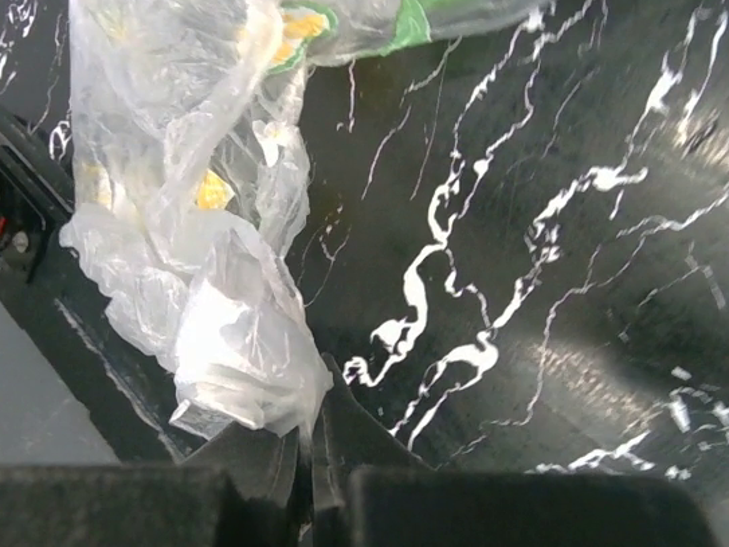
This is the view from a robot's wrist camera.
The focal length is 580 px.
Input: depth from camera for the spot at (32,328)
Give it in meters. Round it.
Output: About 0.50 m.
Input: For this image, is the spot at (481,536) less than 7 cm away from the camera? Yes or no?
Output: Yes.
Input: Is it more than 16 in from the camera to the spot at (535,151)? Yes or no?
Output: No.
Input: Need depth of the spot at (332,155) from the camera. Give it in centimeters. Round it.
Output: About 33 cm.
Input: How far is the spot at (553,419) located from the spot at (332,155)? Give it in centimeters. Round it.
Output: About 18 cm.
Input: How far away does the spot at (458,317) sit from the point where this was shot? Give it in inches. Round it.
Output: About 12 in.
